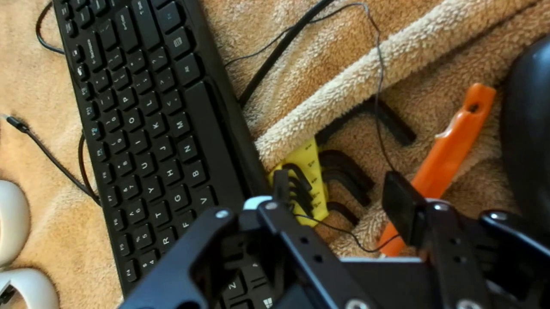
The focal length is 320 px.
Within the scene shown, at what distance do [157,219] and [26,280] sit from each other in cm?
19.5

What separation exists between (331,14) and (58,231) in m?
0.318

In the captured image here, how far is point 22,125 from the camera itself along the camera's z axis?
1.111 ft

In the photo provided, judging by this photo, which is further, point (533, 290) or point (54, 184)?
point (54, 184)

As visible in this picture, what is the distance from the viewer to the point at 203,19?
235 mm

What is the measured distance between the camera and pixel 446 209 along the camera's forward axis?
122 mm

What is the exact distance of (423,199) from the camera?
131 millimetres

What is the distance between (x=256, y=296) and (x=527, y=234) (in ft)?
0.457

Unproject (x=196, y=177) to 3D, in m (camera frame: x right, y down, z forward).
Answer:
(-0.055, 0.015, 0.213)

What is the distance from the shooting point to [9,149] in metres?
0.353

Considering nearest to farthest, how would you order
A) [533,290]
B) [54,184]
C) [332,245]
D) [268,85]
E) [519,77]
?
[533,290] < [519,77] < [332,245] < [268,85] < [54,184]

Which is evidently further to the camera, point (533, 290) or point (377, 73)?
point (377, 73)

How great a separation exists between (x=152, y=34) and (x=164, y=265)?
0.206 m

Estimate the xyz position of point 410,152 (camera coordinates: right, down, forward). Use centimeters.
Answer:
(8.1, -0.2, 19.2)

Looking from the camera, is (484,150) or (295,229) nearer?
(295,229)

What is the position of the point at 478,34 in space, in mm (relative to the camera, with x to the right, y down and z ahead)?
(111, -67, 175)

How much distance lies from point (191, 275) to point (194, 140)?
14.2 centimetres

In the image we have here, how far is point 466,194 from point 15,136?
43.4 cm

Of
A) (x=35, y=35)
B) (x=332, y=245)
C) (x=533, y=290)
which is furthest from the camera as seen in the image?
(x=35, y=35)

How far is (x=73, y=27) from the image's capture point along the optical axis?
0.277 m

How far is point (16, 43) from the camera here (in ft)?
1.170

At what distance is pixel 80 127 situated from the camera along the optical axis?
30.6 centimetres

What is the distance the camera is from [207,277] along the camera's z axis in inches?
3.77
